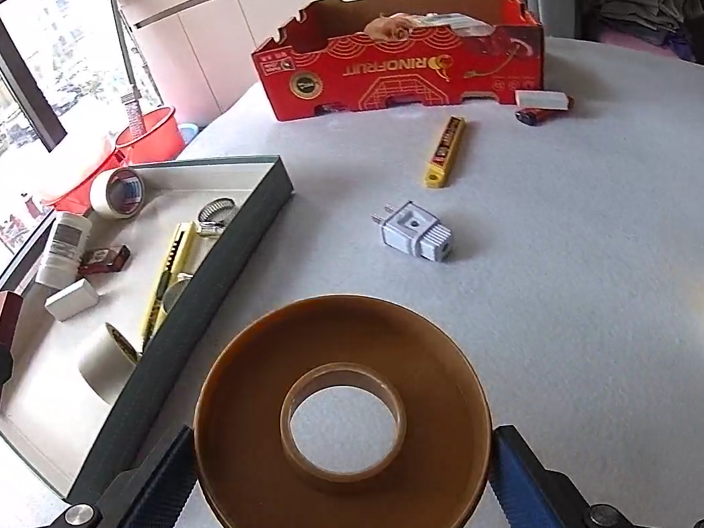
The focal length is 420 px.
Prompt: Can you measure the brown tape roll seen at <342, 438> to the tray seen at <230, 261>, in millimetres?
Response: approximately 145 mm

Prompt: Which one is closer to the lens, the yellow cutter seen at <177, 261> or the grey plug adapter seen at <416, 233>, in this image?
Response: the grey plug adapter

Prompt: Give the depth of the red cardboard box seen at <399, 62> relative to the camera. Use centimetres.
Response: approximately 33.9 cm

